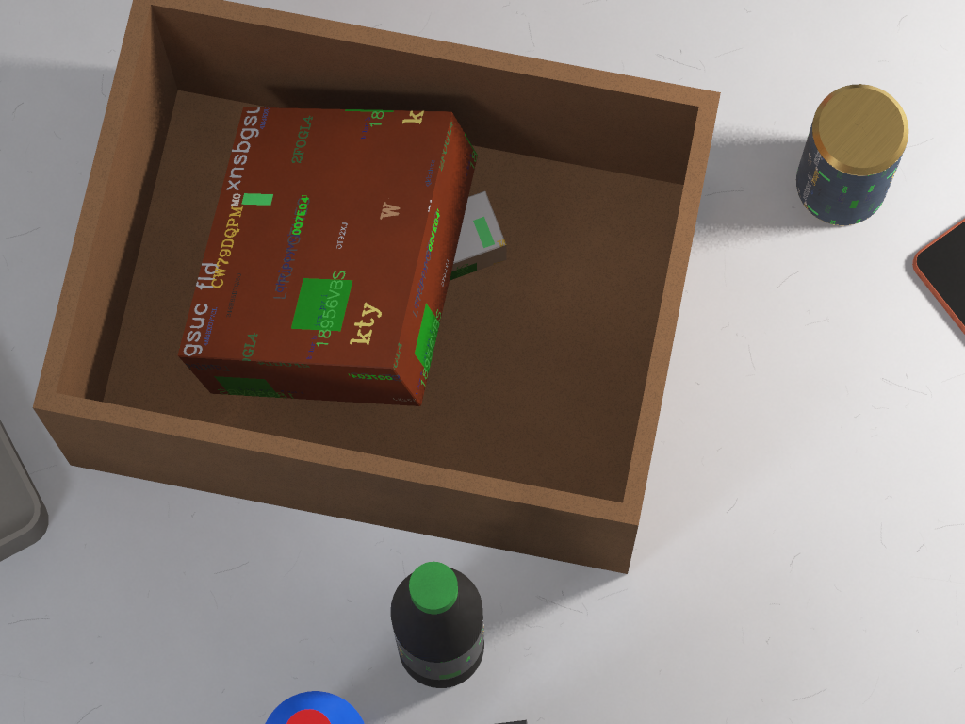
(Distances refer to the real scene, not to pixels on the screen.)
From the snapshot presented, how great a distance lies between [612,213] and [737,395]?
0.526ft

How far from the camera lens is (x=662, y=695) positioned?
6.579 feet

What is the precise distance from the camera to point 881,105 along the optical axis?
1.984m

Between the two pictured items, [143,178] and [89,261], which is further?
[143,178]

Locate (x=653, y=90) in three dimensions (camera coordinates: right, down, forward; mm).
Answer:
(114, -181, 1937)

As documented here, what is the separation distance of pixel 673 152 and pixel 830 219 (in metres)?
0.131

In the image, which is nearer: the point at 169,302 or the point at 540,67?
the point at 540,67

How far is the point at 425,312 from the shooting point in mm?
1959

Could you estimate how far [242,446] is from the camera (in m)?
1.878

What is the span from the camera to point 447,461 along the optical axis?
6.710ft

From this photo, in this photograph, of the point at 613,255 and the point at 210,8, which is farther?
the point at 613,255

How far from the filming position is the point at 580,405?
2055mm

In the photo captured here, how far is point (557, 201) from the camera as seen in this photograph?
209.4cm

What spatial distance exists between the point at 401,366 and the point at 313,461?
97 millimetres

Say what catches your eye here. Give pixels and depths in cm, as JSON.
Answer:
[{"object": "can", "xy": [851, 154], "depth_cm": 197.6}, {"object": "bottle", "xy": [438, 625], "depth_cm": 184.0}]

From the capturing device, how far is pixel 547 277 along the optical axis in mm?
2079

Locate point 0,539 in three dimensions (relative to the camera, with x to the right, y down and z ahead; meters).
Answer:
(-0.338, 0.124, 2.033)

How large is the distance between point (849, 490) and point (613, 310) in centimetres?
21.1
